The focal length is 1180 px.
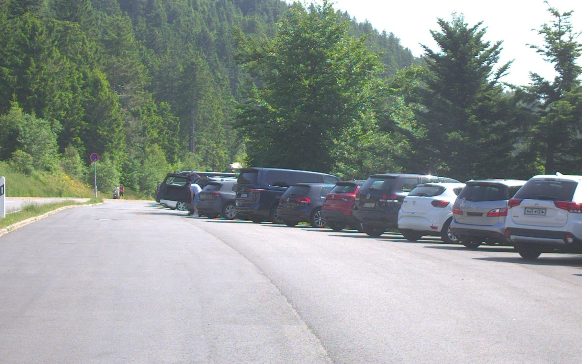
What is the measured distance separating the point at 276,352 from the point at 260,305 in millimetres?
3394

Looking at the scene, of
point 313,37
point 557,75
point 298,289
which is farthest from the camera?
point 313,37

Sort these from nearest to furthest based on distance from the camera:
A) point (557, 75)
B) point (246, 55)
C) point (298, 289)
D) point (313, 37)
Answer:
point (298, 289), point (557, 75), point (313, 37), point (246, 55)

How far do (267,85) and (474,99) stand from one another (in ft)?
56.4

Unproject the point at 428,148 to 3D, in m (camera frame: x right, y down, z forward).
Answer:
(5.03, -1.22, 42.93)

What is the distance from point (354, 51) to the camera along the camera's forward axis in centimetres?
4947

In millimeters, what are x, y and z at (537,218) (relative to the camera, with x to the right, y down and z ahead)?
(4650, 685, 22292)

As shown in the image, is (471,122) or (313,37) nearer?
(471,122)

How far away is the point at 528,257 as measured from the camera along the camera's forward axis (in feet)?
75.8

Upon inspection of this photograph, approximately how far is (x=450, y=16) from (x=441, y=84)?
2.51m

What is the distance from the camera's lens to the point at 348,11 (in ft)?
165

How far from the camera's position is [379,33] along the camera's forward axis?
52.4m

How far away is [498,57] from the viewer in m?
42.5

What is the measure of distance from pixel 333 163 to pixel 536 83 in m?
10.6

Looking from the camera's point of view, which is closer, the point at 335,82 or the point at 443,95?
the point at 443,95

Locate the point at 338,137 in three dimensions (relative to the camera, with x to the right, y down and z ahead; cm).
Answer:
(205, -188, 5024)

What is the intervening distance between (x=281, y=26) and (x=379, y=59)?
513 centimetres

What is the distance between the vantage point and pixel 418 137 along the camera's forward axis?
43279 millimetres

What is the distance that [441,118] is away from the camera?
43339 mm

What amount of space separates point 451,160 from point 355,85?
21.5ft

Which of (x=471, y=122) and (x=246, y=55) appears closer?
(x=471, y=122)

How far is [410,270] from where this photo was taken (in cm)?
1852

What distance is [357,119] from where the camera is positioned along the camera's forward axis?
4940cm
